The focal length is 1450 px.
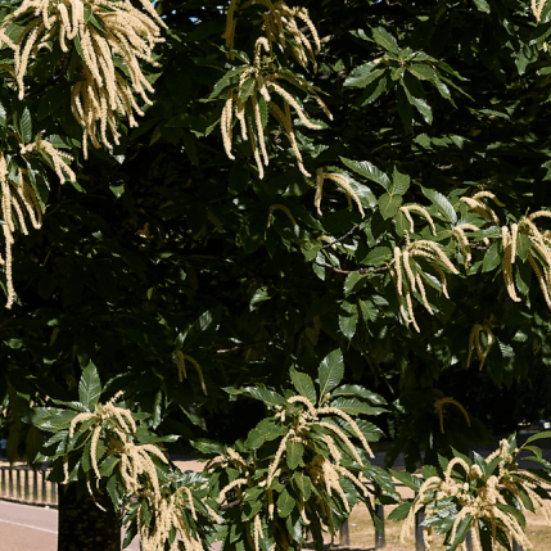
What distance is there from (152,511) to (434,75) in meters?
1.75

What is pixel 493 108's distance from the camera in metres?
5.53

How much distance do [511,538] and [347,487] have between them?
0.54m

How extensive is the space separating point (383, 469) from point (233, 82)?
131cm

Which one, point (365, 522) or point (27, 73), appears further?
point (365, 522)

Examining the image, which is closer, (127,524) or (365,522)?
(127,524)

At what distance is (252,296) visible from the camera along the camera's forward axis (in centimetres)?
519

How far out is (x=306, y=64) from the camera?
466 cm

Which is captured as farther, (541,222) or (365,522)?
(365,522)

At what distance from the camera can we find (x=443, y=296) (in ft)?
14.6

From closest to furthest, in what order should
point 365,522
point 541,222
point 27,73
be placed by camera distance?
point 27,73, point 541,222, point 365,522

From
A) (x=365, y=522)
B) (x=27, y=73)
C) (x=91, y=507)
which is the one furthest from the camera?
(x=365, y=522)

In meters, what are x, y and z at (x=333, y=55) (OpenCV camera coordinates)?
(0.23, -0.87, 5.69)

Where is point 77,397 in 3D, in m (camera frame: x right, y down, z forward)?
(-0.70, 0.43, 5.15)

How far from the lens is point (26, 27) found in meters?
4.01

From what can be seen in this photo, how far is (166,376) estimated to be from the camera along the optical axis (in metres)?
4.87

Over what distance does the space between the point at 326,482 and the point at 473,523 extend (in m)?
0.50

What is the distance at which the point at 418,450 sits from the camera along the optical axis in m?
5.13

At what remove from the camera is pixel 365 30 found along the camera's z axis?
5327 mm

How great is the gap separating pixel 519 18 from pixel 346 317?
1.37 metres

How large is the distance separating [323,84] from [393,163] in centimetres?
80

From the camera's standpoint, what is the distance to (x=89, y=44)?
3.77m

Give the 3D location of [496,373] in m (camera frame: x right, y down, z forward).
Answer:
(0.71, 0.31, 4.73)
